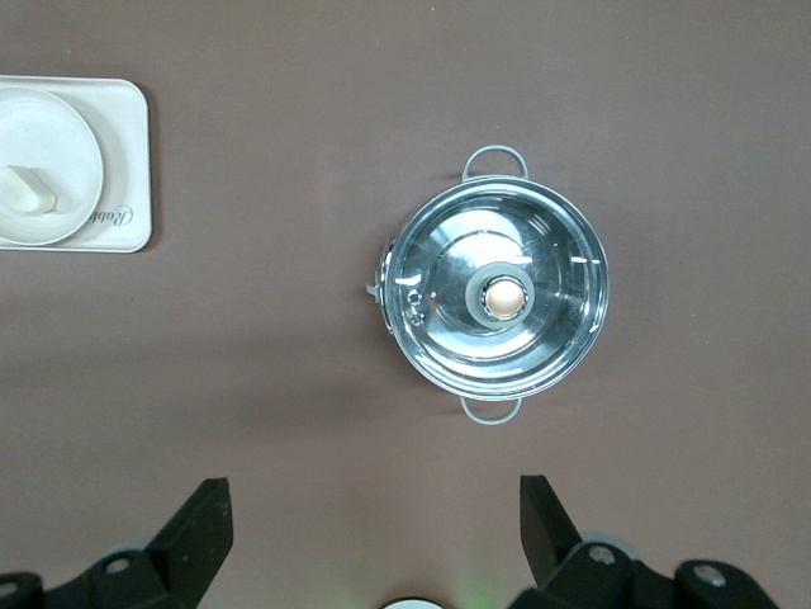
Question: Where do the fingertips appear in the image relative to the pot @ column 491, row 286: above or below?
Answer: below

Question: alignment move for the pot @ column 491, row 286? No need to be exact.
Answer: right by 94 mm, up by 43 mm

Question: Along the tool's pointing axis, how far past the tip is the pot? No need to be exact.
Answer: 321 mm

